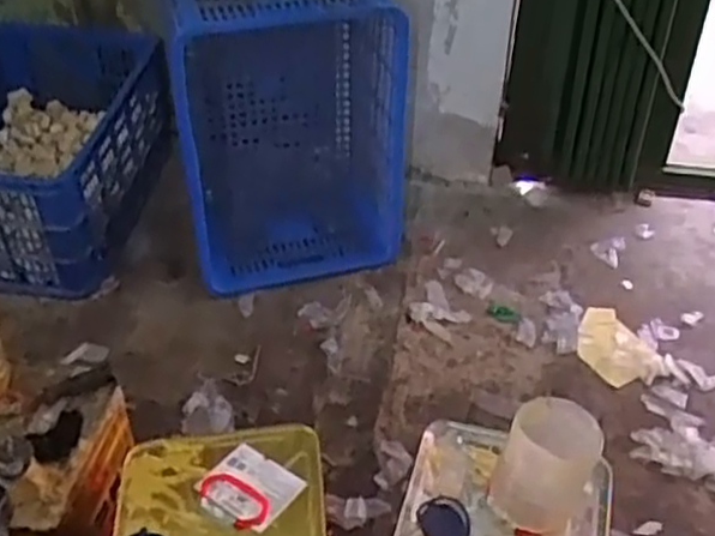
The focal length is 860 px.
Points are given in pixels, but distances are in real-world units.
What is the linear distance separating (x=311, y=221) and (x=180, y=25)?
0.568 m

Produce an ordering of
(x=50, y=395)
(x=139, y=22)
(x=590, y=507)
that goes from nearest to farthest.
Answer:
(x=590, y=507), (x=50, y=395), (x=139, y=22)

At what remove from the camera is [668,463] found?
153.4 cm

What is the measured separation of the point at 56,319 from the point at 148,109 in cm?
50.9

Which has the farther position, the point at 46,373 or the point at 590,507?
the point at 46,373

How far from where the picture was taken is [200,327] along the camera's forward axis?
1.738 meters

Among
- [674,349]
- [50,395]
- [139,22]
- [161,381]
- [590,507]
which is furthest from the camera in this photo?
[139,22]

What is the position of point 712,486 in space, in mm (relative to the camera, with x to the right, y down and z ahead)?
(629, 388, 1502)

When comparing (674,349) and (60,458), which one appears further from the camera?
(674,349)

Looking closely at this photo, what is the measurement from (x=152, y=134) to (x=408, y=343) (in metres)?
0.782

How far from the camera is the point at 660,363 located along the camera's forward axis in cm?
172.3

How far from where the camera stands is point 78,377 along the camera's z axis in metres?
1.170

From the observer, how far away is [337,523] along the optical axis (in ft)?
4.583

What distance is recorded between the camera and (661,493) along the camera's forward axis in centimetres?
148.0

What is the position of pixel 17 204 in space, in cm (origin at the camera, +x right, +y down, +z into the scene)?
(-64.0, -12.1, 165.8)

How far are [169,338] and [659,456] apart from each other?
95.1 centimetres

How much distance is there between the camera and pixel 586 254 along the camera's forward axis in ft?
6.527

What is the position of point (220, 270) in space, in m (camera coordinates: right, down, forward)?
(-0.286, 0.004, 1.815)

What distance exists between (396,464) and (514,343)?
0.401m

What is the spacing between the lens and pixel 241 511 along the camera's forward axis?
3.380ft

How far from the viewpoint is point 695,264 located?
1966mm

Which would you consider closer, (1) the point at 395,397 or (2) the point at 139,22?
(1) the point at 395,397

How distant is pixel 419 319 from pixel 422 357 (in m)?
0.103
